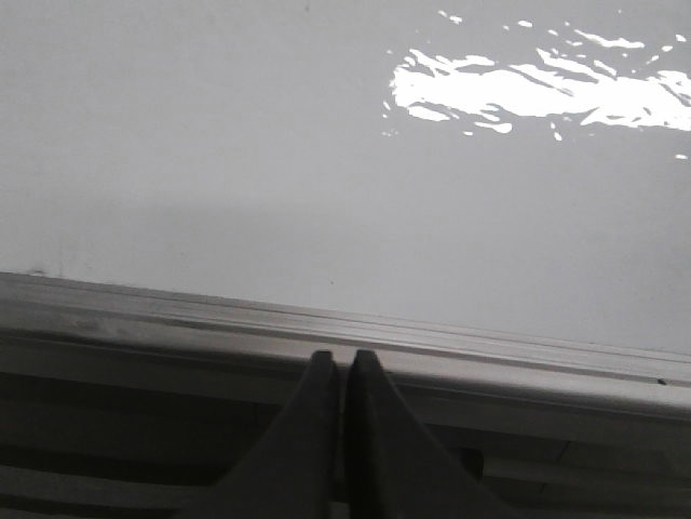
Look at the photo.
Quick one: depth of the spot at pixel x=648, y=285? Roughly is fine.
0.19 m.
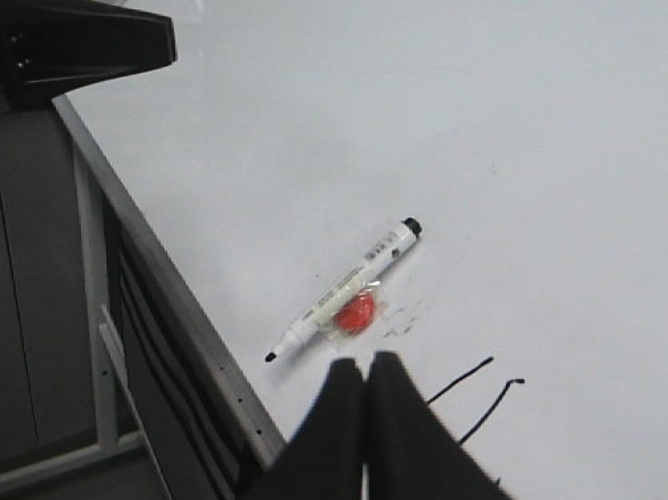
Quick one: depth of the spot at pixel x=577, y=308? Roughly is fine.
0.34 m.
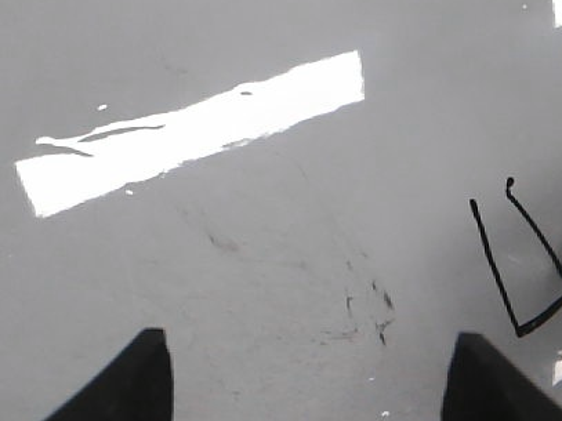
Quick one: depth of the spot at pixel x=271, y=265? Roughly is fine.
0.25 m.
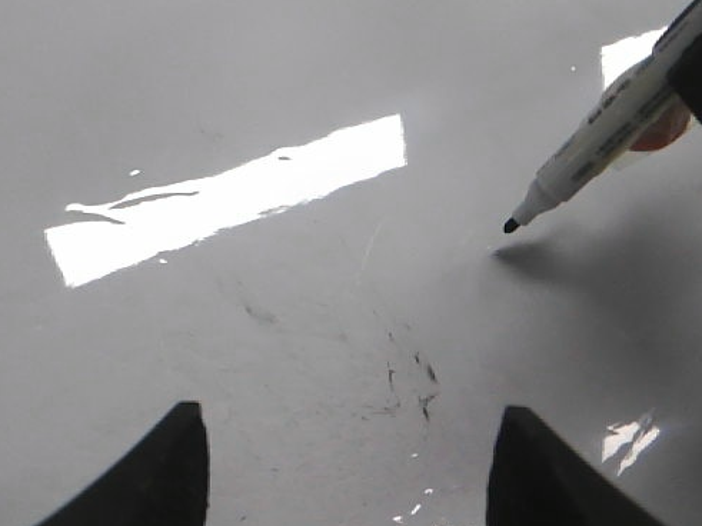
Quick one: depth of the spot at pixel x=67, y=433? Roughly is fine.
0.22 m.
